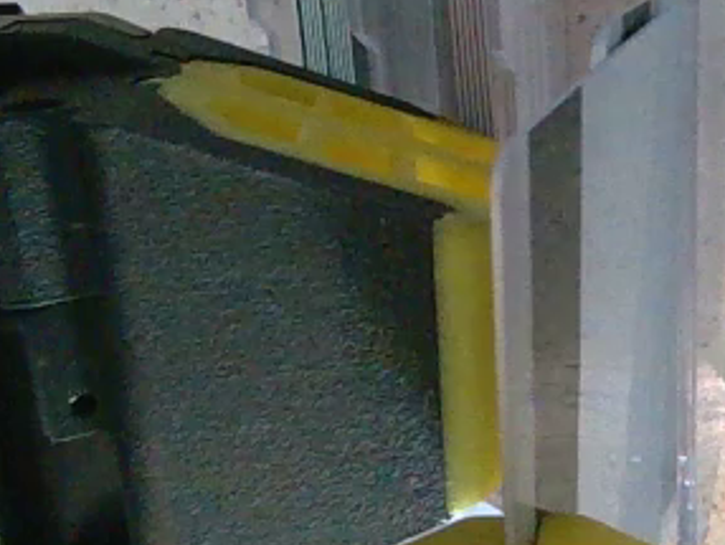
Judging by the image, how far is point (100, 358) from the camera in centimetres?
10.8

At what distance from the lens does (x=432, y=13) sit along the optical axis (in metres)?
0.195

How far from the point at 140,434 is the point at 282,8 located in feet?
0.486

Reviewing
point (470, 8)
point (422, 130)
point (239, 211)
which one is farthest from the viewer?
point (470, 8)

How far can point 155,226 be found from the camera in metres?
0.099

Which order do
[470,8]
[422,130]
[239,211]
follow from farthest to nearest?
[470,8] > [422,130] > [239,211]

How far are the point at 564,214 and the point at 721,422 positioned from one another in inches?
4.63

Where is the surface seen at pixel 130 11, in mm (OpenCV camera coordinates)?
(-66, -75, 290)

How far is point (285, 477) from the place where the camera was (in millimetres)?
109

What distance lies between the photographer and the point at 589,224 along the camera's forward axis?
106mm

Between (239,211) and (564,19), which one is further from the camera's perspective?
(564,19)

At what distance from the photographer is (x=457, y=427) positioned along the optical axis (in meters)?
0.106

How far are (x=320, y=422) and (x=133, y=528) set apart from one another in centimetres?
2.5

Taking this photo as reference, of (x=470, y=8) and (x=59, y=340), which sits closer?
(x=59, y=340)

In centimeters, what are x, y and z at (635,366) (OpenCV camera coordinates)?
(3.4, 1.2, 12.0)

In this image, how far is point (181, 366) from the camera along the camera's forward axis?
10.4 centimetres

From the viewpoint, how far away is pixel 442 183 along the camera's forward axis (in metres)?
0.109

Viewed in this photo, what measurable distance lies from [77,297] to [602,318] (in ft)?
0.183

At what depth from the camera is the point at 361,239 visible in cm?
9.9

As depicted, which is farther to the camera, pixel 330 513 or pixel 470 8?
pixel 470 8

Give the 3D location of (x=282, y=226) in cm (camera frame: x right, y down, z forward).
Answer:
(-0.7, -0.5, 9.8)

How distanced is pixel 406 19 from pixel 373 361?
0.380ft

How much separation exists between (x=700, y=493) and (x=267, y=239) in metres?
0.138
